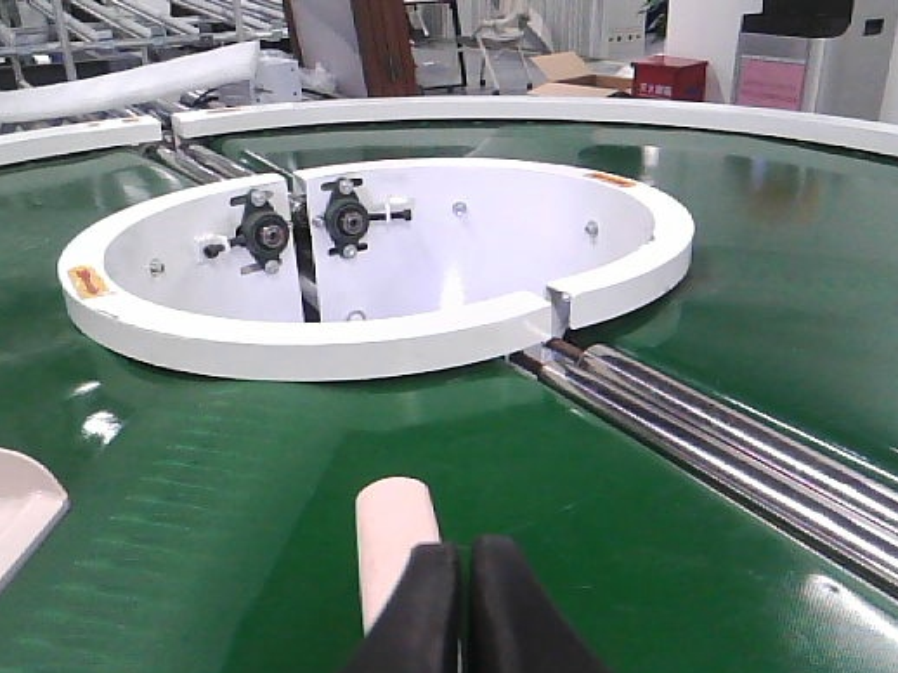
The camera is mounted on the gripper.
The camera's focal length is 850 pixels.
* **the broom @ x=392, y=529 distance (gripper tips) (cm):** 29.4
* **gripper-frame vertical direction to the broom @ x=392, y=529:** down
